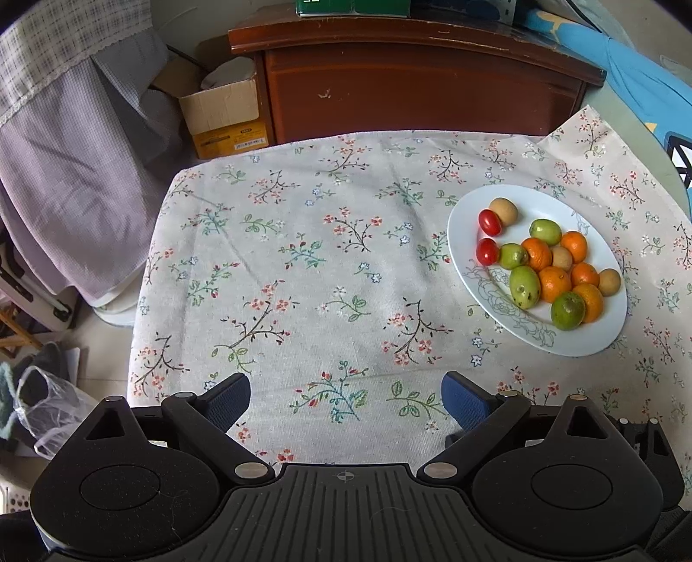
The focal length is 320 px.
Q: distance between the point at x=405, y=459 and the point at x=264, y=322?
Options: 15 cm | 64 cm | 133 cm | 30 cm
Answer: 15 cm
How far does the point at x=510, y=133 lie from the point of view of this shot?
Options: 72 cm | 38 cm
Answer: 38 cm
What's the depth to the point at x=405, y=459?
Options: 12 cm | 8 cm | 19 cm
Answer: 19 cm
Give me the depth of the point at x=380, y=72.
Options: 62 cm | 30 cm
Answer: 30 cm
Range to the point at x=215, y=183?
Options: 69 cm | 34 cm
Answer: 34 cm
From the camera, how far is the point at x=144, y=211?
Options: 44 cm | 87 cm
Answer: 44 cm
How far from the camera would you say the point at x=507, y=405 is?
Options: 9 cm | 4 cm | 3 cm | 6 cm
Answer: 9 cm
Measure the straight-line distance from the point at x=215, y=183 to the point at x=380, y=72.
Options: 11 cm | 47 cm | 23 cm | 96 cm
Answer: 23 cm
